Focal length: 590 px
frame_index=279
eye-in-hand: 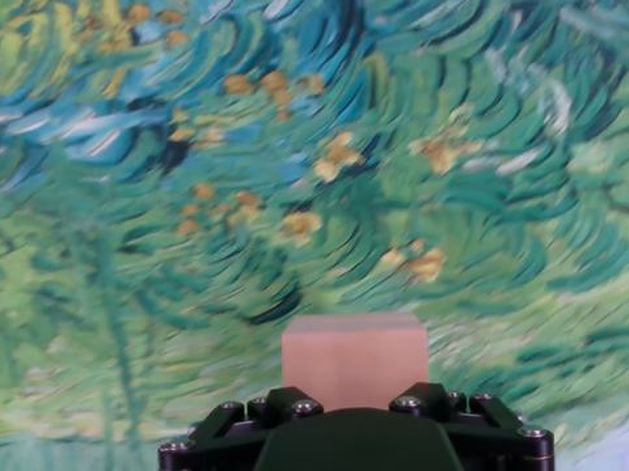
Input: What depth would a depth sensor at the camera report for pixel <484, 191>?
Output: 13.8 in
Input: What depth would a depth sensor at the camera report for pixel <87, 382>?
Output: 14.2 in
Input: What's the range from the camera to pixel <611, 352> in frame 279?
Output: 14.0 in
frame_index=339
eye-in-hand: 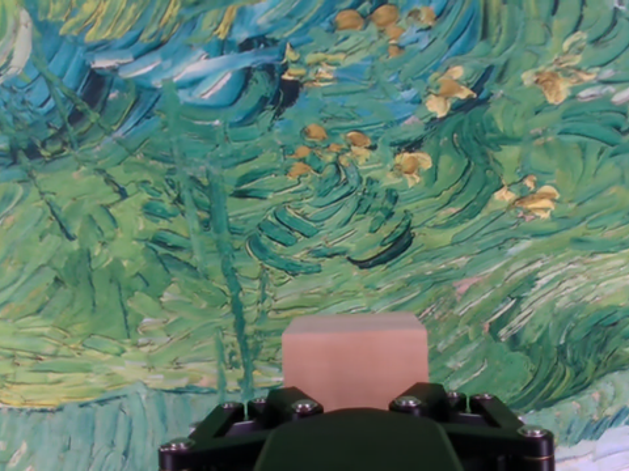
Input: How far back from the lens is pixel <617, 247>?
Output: 13.5 in
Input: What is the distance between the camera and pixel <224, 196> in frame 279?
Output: 13.9 in
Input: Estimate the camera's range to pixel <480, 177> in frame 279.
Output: 13.8 in
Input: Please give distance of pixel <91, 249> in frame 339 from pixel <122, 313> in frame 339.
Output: 1.6 in
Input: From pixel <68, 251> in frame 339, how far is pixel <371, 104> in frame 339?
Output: 7.7 in
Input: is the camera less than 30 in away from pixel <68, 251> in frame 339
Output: yes
